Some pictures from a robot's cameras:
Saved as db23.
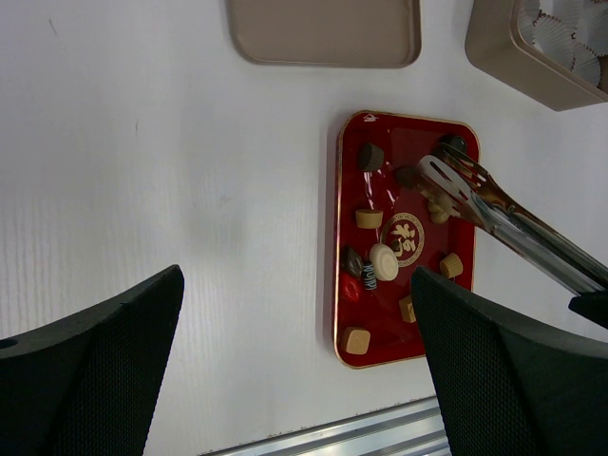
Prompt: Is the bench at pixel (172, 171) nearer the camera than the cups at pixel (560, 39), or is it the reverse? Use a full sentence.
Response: The nearer to the camera, of the bench at pixel (172, 171) and the cups at pixel (560, 39), is the bench.

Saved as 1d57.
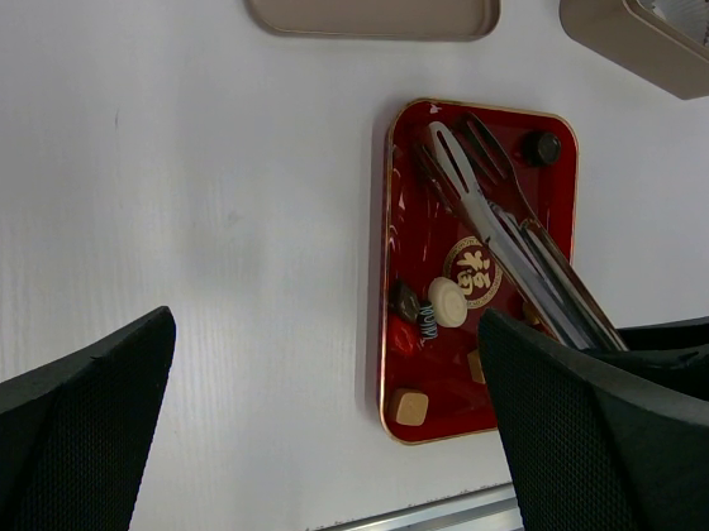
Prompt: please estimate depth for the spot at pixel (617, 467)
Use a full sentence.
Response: From the viewpoint of this photo, the spot at pixel (617, 467) is 8.0 centimeters away.

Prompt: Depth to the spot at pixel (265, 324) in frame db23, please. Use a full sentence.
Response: From the lens, the spot at pixel (265, 324) in frame db23 is about 33.0 centimeters away.

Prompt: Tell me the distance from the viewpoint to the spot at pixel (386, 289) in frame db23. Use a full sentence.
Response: The distance from the camera to the spot at pixel (386, 289) in frame db23 is 37.5 centimeters.

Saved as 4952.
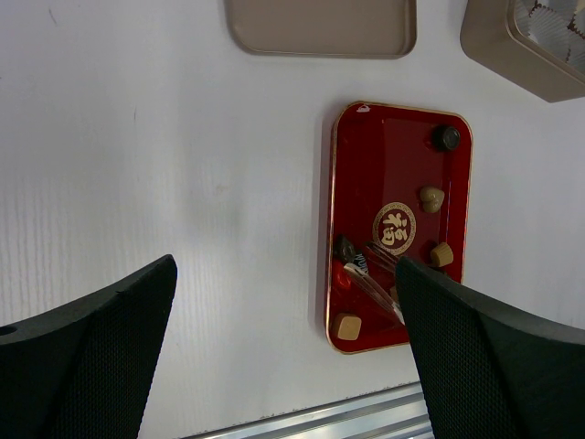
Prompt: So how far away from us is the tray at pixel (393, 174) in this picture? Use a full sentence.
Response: Looking through the camera, the tray at pixel (393, 174) is about 36.5 centimeters away.

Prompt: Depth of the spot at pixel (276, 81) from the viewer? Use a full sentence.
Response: Seen from the camera, the spot at pixel (276, 81) lies at a depth of 31.1 centimeters.

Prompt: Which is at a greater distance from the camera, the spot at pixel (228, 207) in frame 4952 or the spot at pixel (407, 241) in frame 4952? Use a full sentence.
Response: Between the spot at pixel (228, 207) in frame 4952 and the spot at pixel (407, 241) in frame 4952, the greater distance from the camera belongs to the spot at pixel (407, 241) in frame 4952.

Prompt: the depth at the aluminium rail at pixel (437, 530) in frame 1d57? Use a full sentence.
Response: In camera coordinates, the aluminium rail at pixel (437, 530) in frame 1d57 has a depth of 39.2 centimeters.

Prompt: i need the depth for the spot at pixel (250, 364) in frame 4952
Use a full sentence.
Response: The z-distance from the camera to the spot at pixel (250, 364) in frame 4952 is 32.8 centimeters.

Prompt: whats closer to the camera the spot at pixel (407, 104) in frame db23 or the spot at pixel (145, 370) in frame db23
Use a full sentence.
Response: Of the spot at pixel (407, 104) in frame db23 and the spot at pixel (145, 370) in frame db23, the shallower in depth is the spot at pixel (145, 370) in frame db23.

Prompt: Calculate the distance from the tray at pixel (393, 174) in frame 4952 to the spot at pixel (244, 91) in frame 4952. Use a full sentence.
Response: The spot at pixel (244, 91) in frame 4952 lies at a distance from the tray at pixel (393, 174) in frame 4952 of about 16.8 centimeters.

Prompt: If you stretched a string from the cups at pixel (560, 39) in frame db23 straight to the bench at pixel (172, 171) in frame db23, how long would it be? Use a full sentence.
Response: The cups at pixel (560, 39) in frame db23 and the bench at pixel (172, 171) in frame db23 sit about 44.1 centimeters from each other.

